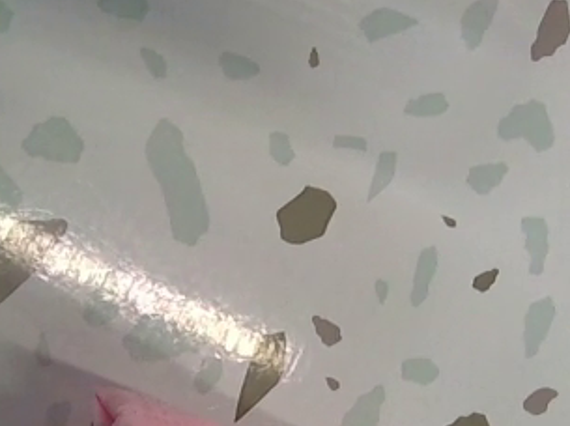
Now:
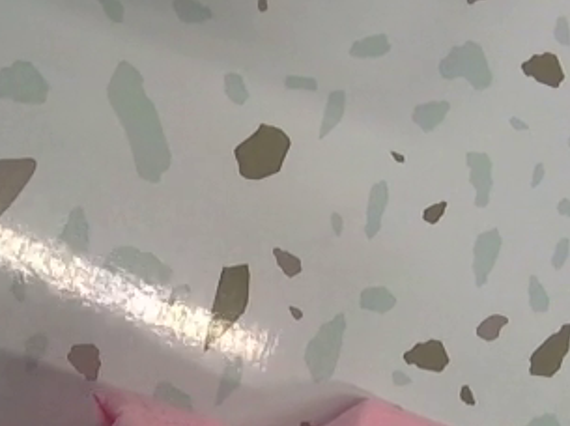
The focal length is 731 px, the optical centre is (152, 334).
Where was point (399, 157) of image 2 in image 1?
[450, 222]
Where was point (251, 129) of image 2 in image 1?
[295, 191]
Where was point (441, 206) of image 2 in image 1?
[493, 273]
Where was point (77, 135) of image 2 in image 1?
[112, 195]
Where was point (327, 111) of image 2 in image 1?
[377, 172]
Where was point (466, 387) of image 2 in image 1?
out of view
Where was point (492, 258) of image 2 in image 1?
[544, 329]
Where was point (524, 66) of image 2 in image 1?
out of view
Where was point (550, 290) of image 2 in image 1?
out of view
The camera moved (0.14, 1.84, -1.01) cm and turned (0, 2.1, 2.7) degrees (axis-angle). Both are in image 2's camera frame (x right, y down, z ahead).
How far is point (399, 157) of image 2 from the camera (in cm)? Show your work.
Match in image 1: (450, 222)
Lens distortion: small
Corrected for the turn = (450, 222) rotated by (0, -2.1, -2.7) degrees = (414, 210)
Disparity in y = 210 - 157 = 53 px
Pixels from centre = 210 - 334 = -124 px
Depth = (focal length · move down - pixels from centre · move ahead) / disparity = (731 · 1.84 - (-124) · (-1.01)) / 53 = (1345.04 - 125.24) / 53 = 1219.8 / 53 = 23.0 cm
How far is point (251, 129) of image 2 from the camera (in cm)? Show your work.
Match in image 1: (295, 191)
Lens distortion: small
Corrected for the turn = (295, 191) rotated by (0, -2.1, -2.7) degrees = (261, 186)
Disparity in y = 186 - 129 = 57 px
Pixels from centre = 186 - 334 = -148 px
Depth = (focal length · move down - pixels from centre · move ahead) / disparity = (731 · 1.84 - (-148) · (-1.01)) / 57 = (1345.04 - 149.48) / 57 = 1195.56 / 57 = 21.0 cm
